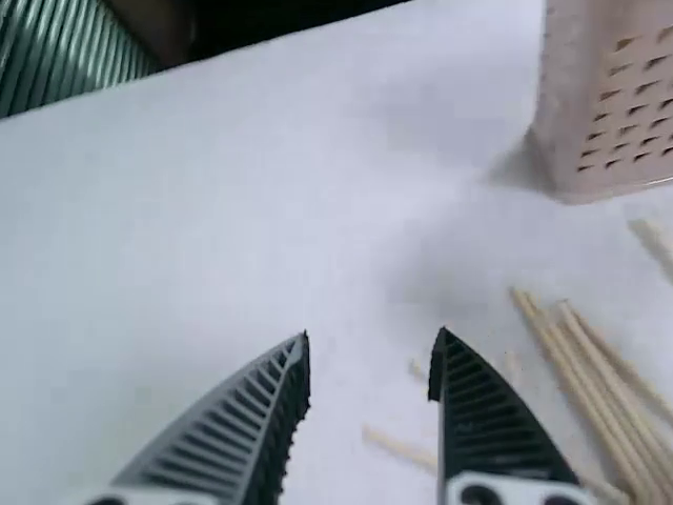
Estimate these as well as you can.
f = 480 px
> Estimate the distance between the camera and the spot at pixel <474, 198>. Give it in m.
about 0.292 meters
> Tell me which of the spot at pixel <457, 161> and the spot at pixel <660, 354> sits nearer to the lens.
the spot at pixel <660, 354>
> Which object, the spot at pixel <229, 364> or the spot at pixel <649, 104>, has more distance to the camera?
the spot at pixel <229, 364>
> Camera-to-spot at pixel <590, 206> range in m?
about 0.275 meters
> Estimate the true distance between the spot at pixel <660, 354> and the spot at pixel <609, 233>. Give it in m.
about 0.068 meters
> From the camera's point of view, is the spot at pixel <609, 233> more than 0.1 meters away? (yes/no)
yes
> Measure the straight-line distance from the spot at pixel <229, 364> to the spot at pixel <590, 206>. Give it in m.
about 0.231 meters
